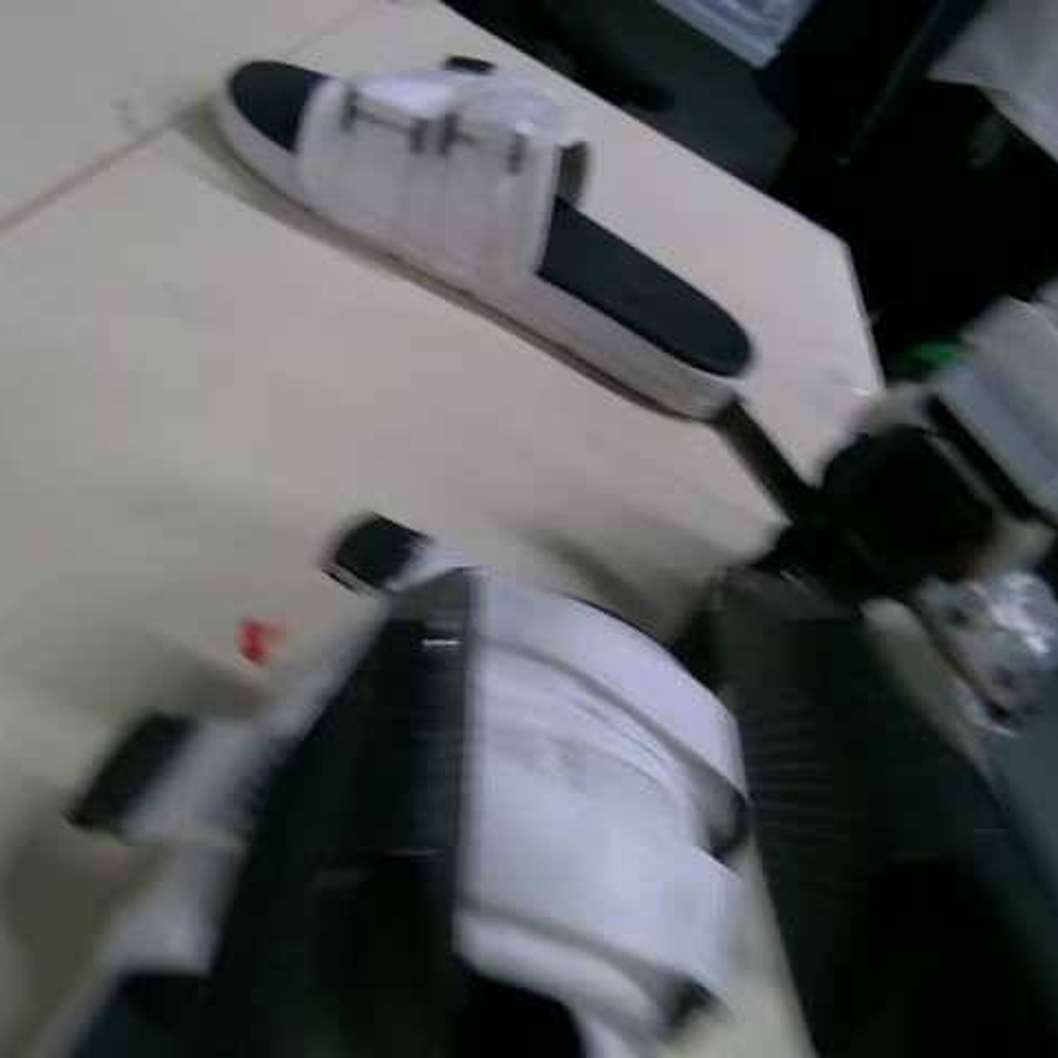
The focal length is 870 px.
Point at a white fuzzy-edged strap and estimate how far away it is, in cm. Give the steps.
Position in the image: (435, 164)
Edges: (303, 122), (552, 200)
Size in pixels = √((552 - 303)² + (200 - 122)²) = 261 px
True size ≈ 10.2 cm
Distance = focal length · true size / size in pixels = 870 · 10.2 / 261 = 34.0 cm
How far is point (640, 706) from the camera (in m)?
0.14
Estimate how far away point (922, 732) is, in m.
0.07
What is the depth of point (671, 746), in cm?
14.0
